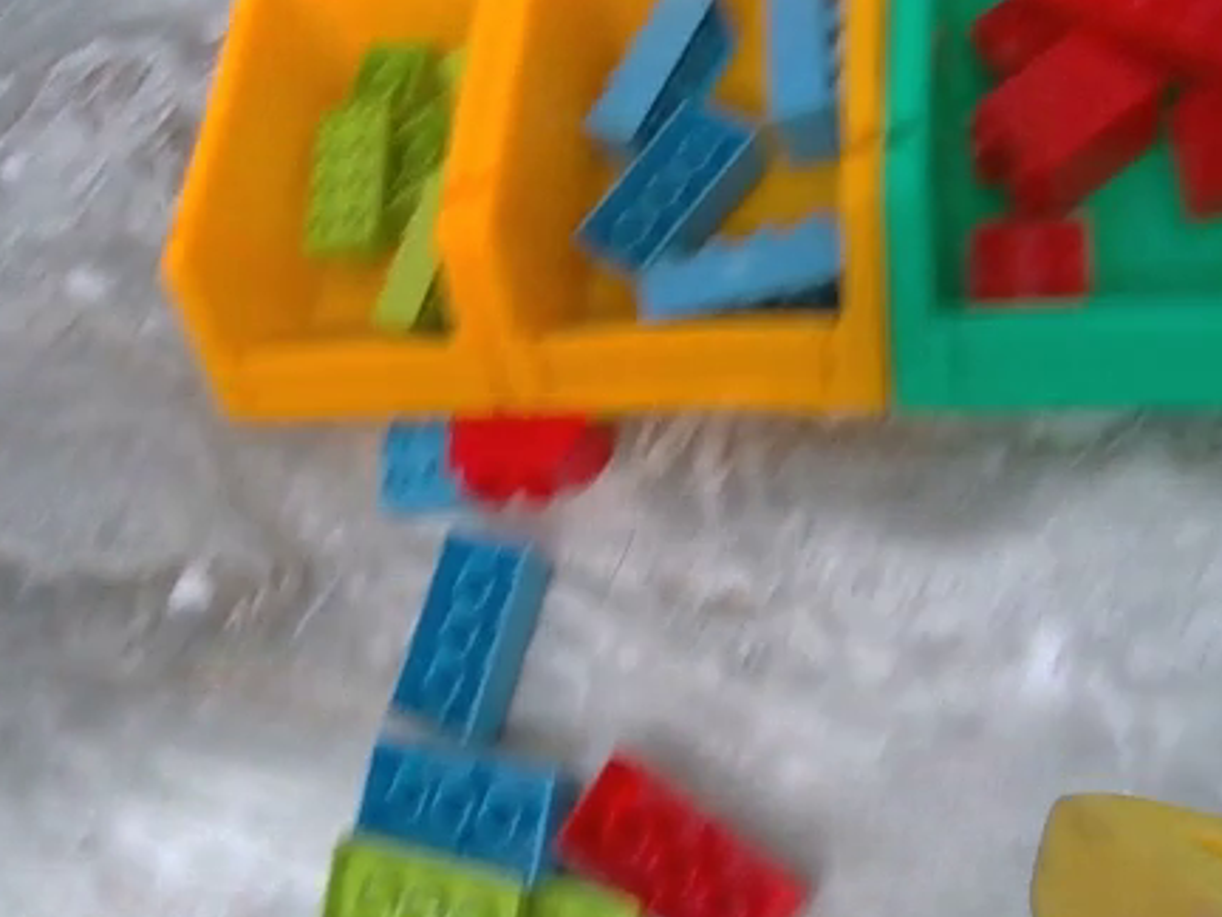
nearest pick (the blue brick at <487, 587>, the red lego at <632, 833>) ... The red lego
